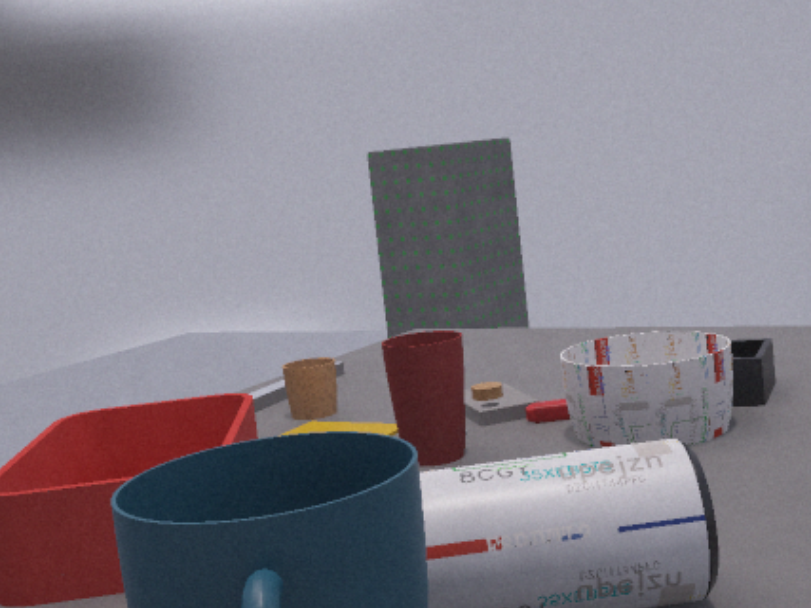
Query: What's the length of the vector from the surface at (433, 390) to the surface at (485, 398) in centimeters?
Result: About 12.9 cm
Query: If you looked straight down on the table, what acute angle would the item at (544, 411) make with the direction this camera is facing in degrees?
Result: About 90 deg
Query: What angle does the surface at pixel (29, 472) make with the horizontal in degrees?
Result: About 90 deg
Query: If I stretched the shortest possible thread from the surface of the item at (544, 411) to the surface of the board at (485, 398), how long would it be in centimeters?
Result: About 0.7 cm
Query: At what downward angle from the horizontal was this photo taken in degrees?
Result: About 8 deg
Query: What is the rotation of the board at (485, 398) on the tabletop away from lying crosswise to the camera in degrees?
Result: About 75 deg
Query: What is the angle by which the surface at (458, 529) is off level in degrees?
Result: About 56 deg
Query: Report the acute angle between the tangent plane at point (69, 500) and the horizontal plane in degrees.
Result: About 90 deg
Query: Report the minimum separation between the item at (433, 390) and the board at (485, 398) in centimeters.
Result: About 5.2 cm
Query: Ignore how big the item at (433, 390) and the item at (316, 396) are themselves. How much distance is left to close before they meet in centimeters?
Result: About 14.5 cm
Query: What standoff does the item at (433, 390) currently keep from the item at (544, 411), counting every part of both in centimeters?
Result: About 6.5 cm
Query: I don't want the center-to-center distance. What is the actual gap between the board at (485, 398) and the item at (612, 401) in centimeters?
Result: About 4.6 cm
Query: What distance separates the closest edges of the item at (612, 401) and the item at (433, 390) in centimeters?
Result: About 6.2 cm
